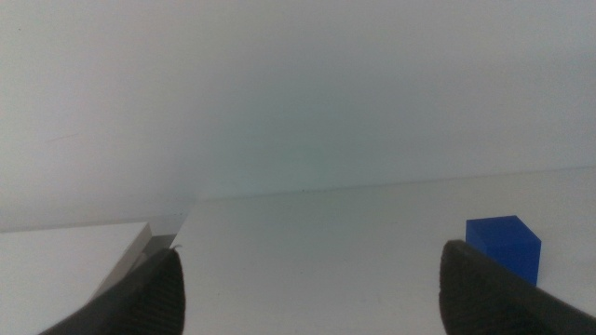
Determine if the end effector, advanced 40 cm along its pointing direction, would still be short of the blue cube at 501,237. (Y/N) N
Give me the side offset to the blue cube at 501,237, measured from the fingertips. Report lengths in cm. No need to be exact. right: 18 cm
